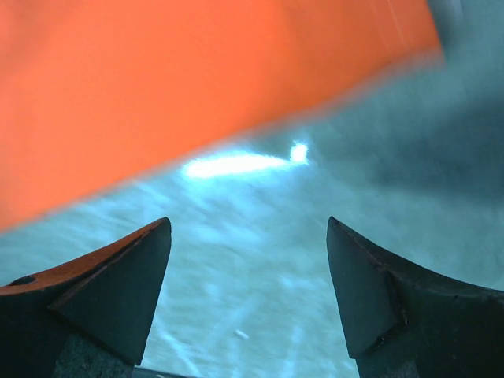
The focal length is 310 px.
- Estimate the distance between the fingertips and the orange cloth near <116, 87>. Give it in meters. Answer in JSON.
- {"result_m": 0.127}
